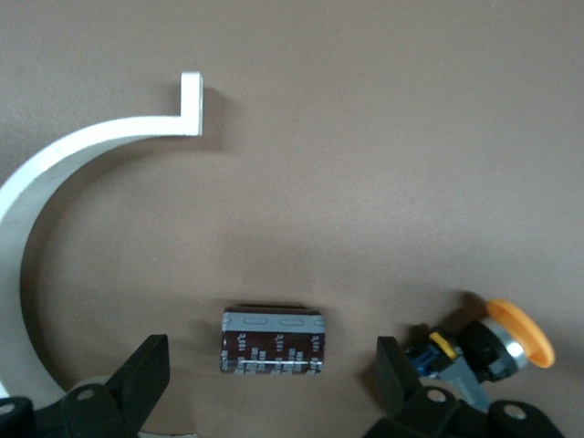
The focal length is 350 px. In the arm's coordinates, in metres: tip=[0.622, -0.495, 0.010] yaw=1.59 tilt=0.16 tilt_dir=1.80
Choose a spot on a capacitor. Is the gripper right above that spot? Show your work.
Capacitor: at (272, 341)
Going straight down, the gripper lands at: (272, 356)
Gap right in the picture ~ -0.001 m
Gap up in the picture ~ 0.013 m
Picture right, in the arm's axes = (cos(yaw), sin(yaw)) = (cos(1.59), sin(1.59)) = (-0.019, 1.000)
Picture up, in the arm's axes = (-sin(yaw), cos(yaw)) = (-1.000, -0.019)
Move = gap right * picture right + gap up * picture up = -0.001 * (-0.019, 1.000) + 0.013 * (-1.000, -0.019) = (-0.013, -0.001) m
New position = tip + move = (0.622, -0.495) + (-0.013, -0.001) = (0.609, -0.496) m
Length of the move = sqrt((-0.013)**2 + (-0.001)**2) = 0.013 m
Lined up (within 0.02 m)? 0.013 < 0.02, so yes
